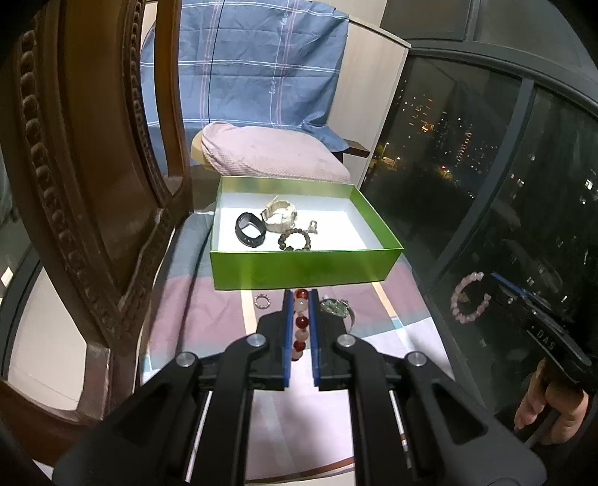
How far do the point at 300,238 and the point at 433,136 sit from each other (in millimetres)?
882

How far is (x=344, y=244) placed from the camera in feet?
1.38

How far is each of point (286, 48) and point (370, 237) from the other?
3.032 feet

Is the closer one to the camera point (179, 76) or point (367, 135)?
point (179, 76)

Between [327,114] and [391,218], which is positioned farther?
[391,218]

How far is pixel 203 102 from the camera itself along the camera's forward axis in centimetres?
78.7

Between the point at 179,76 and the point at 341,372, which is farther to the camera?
the point at 179,76

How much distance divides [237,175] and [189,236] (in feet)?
0.62

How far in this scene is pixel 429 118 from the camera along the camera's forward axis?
853mm

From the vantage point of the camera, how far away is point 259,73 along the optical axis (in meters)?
0.81

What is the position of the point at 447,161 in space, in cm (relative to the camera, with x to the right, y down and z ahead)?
(62.5, -32.1, 77.9)

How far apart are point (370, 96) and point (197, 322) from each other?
123.9 centimetres

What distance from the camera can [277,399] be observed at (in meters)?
0.20

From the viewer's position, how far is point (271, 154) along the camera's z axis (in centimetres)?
49.6

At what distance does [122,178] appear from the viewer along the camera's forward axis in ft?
0.51

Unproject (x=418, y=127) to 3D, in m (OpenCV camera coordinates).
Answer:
(0.590, -0.545, 0.928)

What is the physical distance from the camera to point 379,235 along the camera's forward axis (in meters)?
0.38

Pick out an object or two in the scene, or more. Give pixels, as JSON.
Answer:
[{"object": "green-stoned bangle", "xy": [336, 309]}, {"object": "red-and-white bracelet", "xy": [301, 324]}]
